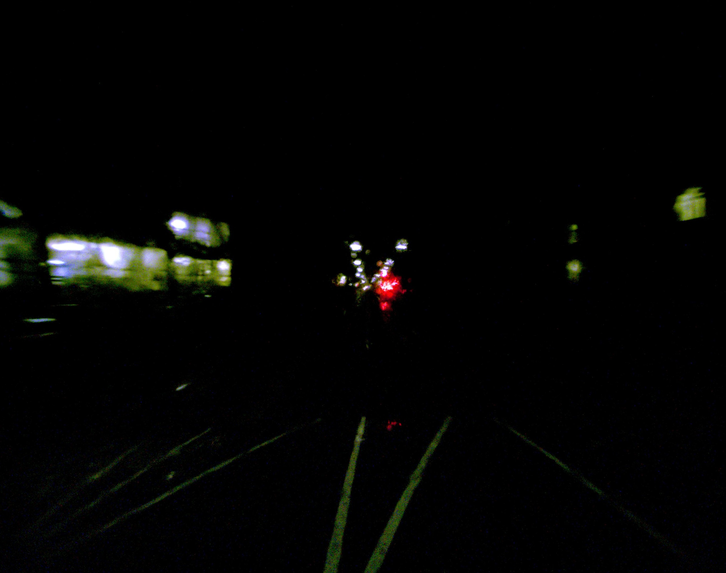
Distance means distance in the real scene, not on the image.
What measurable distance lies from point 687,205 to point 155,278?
115ft

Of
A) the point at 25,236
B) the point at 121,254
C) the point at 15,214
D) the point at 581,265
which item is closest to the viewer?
the point at 15,214

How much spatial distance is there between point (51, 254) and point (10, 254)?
10.9 feet

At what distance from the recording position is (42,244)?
421 inches

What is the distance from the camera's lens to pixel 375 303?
23520 mm

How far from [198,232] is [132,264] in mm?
7880

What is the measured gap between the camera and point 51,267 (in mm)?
10859

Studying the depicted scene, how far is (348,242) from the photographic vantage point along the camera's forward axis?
83.4ft

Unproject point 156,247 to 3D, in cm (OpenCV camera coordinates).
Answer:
(-1276, -260, 1568)

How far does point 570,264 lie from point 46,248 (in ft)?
119

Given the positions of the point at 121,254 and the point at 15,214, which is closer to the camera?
the point at 15,214

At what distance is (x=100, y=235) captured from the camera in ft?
44.1

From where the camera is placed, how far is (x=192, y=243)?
69.7 feet

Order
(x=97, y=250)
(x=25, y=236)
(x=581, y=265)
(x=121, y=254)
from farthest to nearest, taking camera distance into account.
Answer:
(x=581, y=265), (x=121, y=254), (x=97, y=250), (x=25, y=236)

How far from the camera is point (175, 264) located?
54.5 feet

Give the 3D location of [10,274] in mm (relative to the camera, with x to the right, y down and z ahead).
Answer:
(-16454, -712, 11863)

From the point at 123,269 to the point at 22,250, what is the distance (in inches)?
141

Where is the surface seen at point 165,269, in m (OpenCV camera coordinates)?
(-12.70, -1.26, 16.28)

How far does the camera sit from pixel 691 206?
15445mm

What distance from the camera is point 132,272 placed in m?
14.7

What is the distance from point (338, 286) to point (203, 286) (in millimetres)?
37767

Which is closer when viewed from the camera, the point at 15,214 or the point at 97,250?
the point at 15,214
